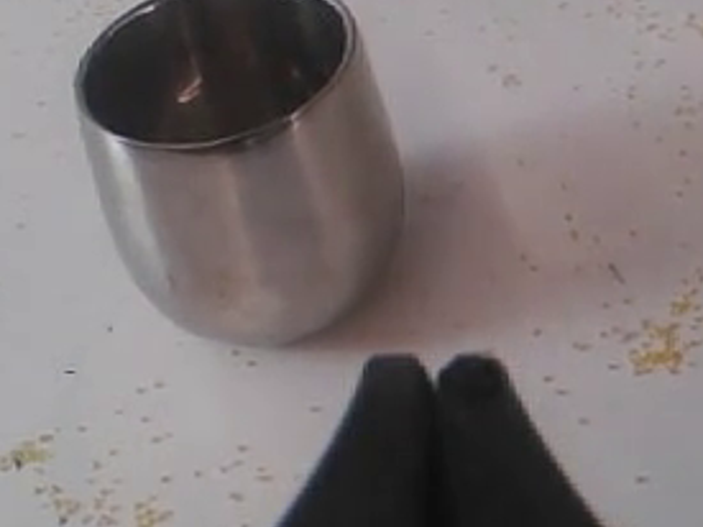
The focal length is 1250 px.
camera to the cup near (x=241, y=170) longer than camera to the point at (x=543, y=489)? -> yes
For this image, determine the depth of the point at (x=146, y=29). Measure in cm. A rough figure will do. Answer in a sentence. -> The distance between the lens and the point at (x=146, y=29) is 31 cm.
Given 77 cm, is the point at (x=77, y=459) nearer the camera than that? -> yes
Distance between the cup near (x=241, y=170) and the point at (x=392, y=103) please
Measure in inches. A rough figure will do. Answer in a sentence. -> The actual distance between the cup near (x=241, y=170) and the point at (x=392, y=103) is close to 5 in.
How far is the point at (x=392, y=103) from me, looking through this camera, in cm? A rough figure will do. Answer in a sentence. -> From where the picture was taken, the point at (x=392, y=103) is about 39 cm away.
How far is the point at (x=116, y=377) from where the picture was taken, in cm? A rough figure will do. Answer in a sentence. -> The distance between the lens and the point at (x=116, y=377) is 33 cm.
